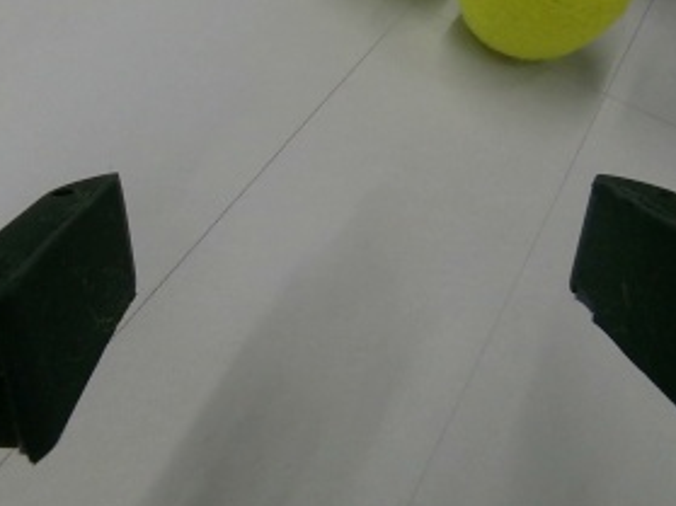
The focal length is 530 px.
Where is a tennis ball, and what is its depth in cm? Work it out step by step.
Location: (539, 1)
Opposite edges: (461, 8), (623, 8)
Size in pixels = 623 − 461 = 162 px
Real size ≈ 5.7 cm
Distance = focal length × real size ÷ size in pixels = 530 × 5.7 ÷ 162 = 18.6 cm
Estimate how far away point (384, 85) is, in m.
0.208
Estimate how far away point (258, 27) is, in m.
0.218
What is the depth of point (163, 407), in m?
0.140
